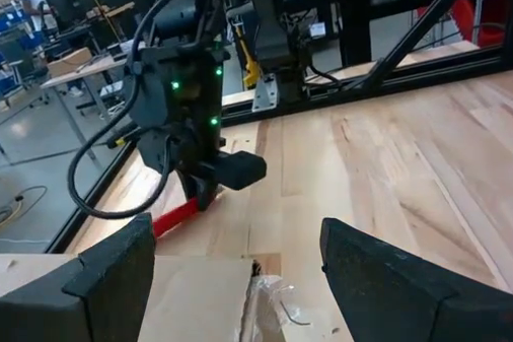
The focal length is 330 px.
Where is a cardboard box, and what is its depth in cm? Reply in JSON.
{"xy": [65, 66], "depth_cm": 264.1}
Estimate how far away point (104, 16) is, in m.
3.43
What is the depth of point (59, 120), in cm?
421.0
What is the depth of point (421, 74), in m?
0.58
